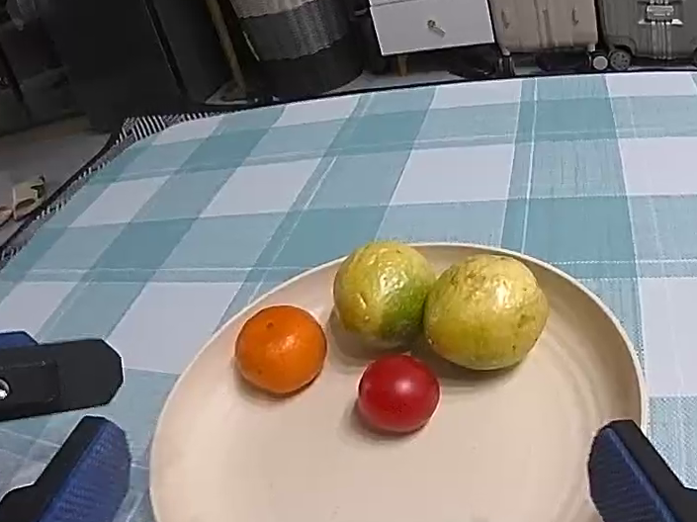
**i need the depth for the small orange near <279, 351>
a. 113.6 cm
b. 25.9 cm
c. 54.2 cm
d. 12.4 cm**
b

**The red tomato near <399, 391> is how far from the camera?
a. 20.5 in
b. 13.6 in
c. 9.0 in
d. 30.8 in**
c

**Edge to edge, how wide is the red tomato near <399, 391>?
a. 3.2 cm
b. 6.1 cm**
a

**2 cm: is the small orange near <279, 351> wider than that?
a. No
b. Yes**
b

